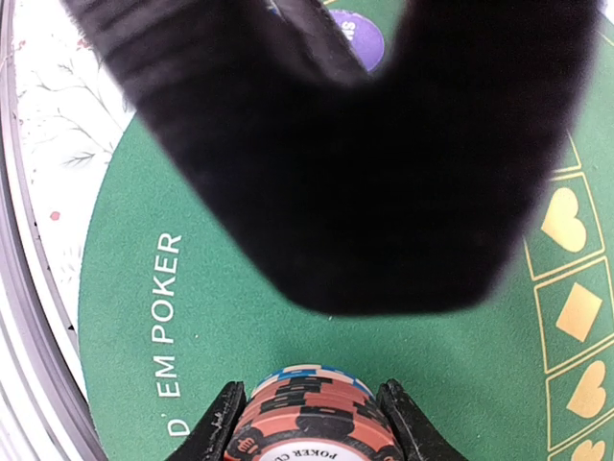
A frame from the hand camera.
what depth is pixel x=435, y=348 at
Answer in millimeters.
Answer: 118 mm.
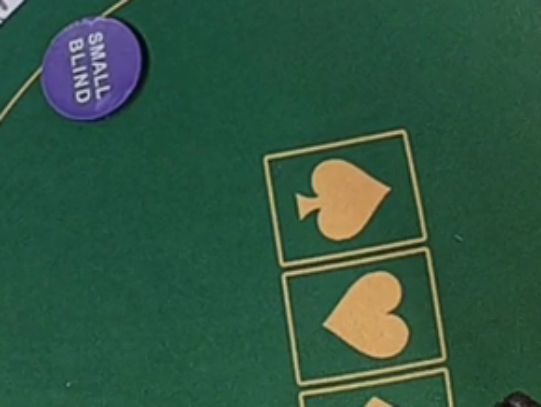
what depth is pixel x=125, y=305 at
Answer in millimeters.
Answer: 244 mm.
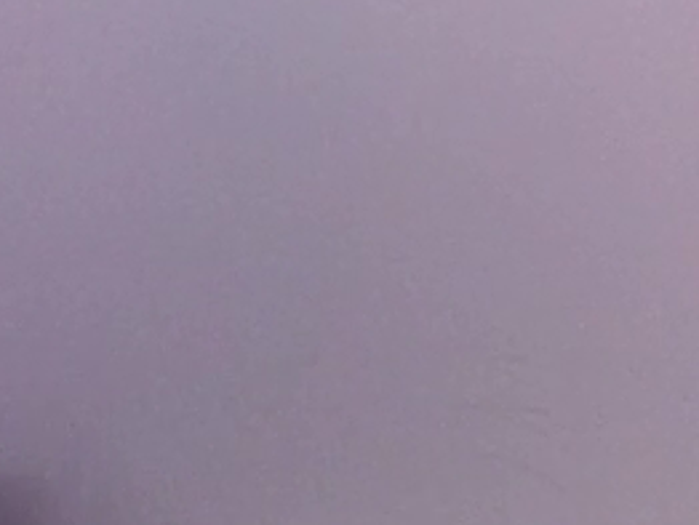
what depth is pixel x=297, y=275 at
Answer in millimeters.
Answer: 620 mm.
